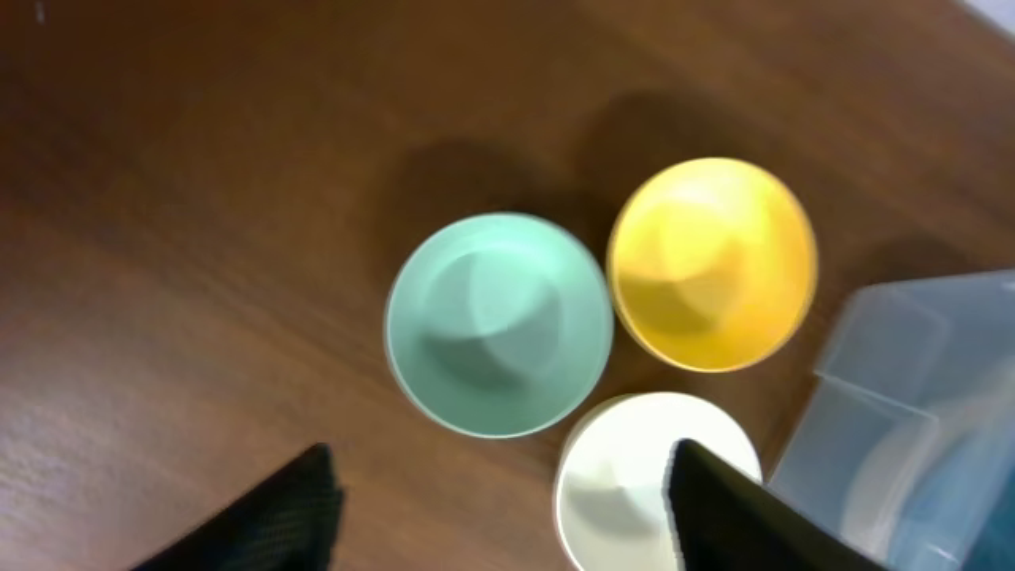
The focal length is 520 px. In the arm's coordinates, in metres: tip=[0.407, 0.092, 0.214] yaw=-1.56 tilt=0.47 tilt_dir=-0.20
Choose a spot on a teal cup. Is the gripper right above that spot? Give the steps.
Teal cup: at (498, 318)
Where the gripper would land: (468, 341)
Gap right in the picture ≈ 0.018 m
Gap up in the picture ≈ 0.015 m
Picture right, in the arm's axes = (cos(yaw), sin(yaw)) = (cos(-1.56), sin(-1.56)) = (0.011, -1.000)
Picture up, in the arm's axes = (-sin(yaw), cos(yaw)) = (1.000, 0.011)
Move = gap right × picture right + gap up × picture up = 0.018 × (0.011, -1.000) + 0.015 × (1.000, 0.011) = (0.015, -0.018) m
Goal = tip + move = (0.407, 0.092) + (0.015, -0.018) = (0.422, 0.074) m
Distance to move = √(0.015² + (-0.018)²) = 0.023 m
Lined up (within 0.02 m)? 0.023 ≥ 0.02, so no
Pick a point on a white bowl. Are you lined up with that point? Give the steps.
White bowl: at (611, 506)
Where the gripper would land: (468, 341)
Gap right in the picture ≈ 0.092 m
Gap up in the picture ≈ -0.106 m
Picture right, in the arm's axes = (cos(yaw), sin(yaw)) = (cos(-1.56), sin(-1.56)) = (0.011, -1.000)
Picture up, in the arm's axes = (-sin(yaw), cos(yaw)) = (1.000, 0.011)
Move = gap right × picture right + gap up × picture up = 0.092 × (0.011, -1.000) + (-0.106) × (1.000, 0.011) = (-0.105, -0.093) m
Goal = tip + move = (0.407, 0.092) + (-0.105, -0.093) = (0.302, -0.001) m
Distance to move = √((-0.105)² + (-0.093)²) = 0.140 m
Lined up (within 0.02 m)? 0.140 ≥ 0.02, so no
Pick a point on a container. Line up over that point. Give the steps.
Container: at (893, 473)
Where the gripper would land: (468, 341)
Gap right in the picture ≈ 0.202 m
Gap up in the picture ≈ -0.053 m
Picture right, in the arm's axes = (cos(yaw), sin(yaw)) = (cos(-1.56), sin(-1.56)) = (0.011, -1.000)
Picture up, in the arm's axes = (-sin(yaw), cos(yaw)) = (1.000, 0.011)
Move = gap right × picture right + gap up × picture up = 0.202 × (0.011, -1.000) + (-0.053) × (1.000, 0.011) = (-0.051, -0.203) m
Goal = tip + move = (0.407, 0.092) + (-0.051, -0.203) = (0.356, -0.111) m
Distance to move = √((-0.051)² + (-0.203)²) = 0.209 m
Lined up to begin with (within 0.02 m)? 0.209 ≥ 0.02, so no
